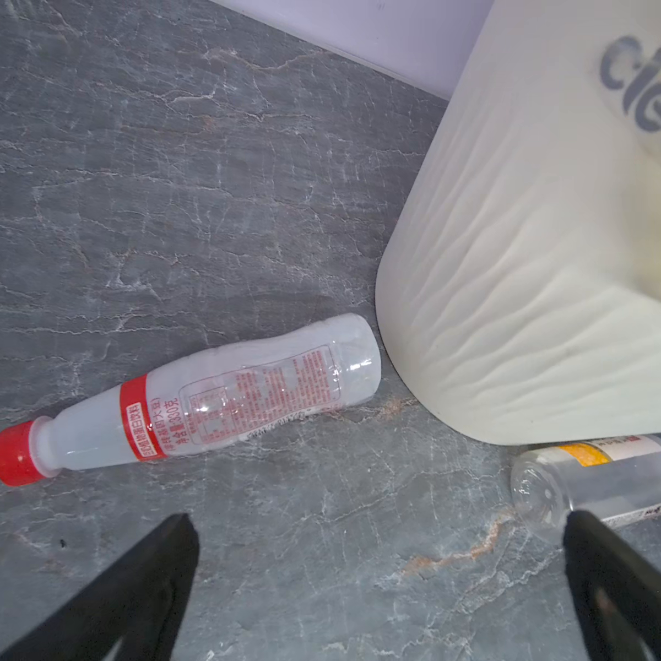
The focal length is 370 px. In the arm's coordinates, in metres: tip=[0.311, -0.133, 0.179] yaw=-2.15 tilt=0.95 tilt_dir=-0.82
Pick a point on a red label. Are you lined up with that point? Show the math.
Red label: at (139, 432)
Spot straight below the gripper: (285, 527)
Gap right in the image ≈ -0.084 m
Gap up in the image ≈ 0.043 m
Image right, in the arm's axes = (cos(yaw), sin(yaw)) = (cos(-2.15), sin(-2.15)) = (-0.547, -0.837)
Image up, in the arm's axes = (-sin(yaw), cos(yaw)) = (0.837, -0.547)
Move = gap right × image right + gap up × image up = -0.084 × (-0.547, -0.837) + 0.043 × (0.837, -0.547) = (0.082, 0.047) m
Target = tip + move = (0.311, -0.133) + (0.082, 0.047) = (0.393, -0.086) m
Distance to move = √(0.082² + 0.047²) = 0.095 m
Lined up (within 0.02 m)? 0.095 ≥ 0.02, so no
